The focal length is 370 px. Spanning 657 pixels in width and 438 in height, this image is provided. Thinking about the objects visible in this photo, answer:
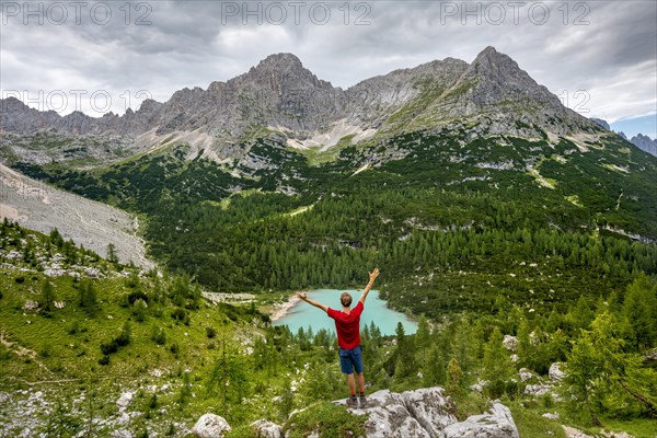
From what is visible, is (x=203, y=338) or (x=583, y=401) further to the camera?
(x=203, y=338)

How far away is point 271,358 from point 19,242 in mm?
32700

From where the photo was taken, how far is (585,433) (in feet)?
67.5

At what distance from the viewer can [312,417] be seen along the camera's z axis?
13.7 metres

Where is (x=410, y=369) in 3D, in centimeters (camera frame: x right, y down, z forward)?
(1121, 2070, 5038)

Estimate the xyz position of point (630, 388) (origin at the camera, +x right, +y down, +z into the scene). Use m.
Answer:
(21.47, 12.04, 26.08)

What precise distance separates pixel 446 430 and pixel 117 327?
34.0 metres

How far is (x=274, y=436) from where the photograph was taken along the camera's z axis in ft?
45.3

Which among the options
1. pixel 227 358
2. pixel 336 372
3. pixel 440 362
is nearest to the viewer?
pixel 227 358

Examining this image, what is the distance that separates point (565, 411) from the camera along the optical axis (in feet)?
94.1

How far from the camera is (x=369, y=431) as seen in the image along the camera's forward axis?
13.1 m

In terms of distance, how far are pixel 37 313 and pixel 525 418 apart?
39.8m

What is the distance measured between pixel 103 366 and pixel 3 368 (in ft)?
21.7

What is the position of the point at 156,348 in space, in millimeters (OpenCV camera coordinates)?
(-17191, 12934, 36531)

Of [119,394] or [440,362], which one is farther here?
[440,362]

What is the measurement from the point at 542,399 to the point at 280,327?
47726 millimetres

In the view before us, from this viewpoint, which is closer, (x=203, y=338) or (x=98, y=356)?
(x=98, y=356)

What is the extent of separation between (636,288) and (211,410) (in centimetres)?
6332

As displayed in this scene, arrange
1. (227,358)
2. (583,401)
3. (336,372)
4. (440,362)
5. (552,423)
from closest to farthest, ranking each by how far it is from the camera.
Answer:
1. (552,423)
2. (583,401)
3. (227,358)
4. (440,362)
5. (336,372)

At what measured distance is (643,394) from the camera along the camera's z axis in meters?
26.2

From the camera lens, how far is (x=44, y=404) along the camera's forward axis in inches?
996

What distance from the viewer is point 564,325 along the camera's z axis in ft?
210

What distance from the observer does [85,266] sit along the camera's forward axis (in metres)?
43.3
